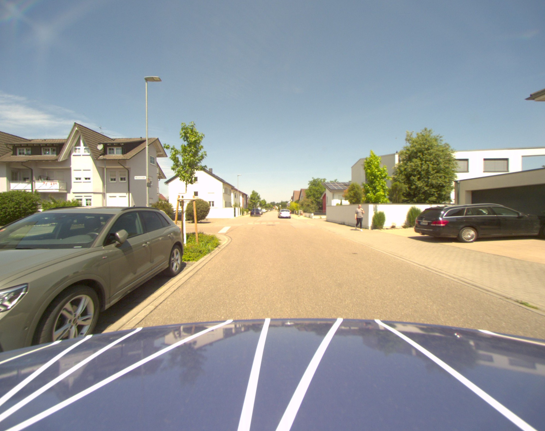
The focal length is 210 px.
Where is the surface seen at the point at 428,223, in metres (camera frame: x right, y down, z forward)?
(6.63, 0.32, 9.27)

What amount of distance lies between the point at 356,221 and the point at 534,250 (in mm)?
7565

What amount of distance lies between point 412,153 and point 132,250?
18.4 metres

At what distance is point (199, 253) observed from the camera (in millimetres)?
7021

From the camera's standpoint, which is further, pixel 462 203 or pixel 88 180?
pixel 88 180

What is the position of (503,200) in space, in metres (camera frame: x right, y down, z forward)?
(12.90, -0.86, 12.24)

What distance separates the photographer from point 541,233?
8387mm

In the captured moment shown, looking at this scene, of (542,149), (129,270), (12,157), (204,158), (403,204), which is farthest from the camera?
(12,157)

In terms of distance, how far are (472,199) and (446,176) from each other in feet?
6.62

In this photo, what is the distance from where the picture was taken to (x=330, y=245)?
9318mm

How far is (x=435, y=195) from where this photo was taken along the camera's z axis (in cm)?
1489

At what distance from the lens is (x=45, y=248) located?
11.6 feet

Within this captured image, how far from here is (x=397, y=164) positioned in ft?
54.6

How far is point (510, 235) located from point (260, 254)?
382 inches

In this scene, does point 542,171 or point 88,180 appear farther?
point 88,180

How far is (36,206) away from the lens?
21114 mm

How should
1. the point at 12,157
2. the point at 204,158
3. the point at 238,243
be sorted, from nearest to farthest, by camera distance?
the point at 204,158, the point at 238,243, the point at 12,157

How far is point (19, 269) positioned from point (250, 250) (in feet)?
21.3

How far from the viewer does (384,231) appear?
1386 cm

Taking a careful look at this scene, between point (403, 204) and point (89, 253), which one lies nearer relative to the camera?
point (89, 253)

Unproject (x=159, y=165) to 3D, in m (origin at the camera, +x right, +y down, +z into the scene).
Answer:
(-17.05, -7.47, 31.67)

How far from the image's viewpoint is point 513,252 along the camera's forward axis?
7.33 m

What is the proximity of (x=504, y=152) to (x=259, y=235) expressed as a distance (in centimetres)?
2240
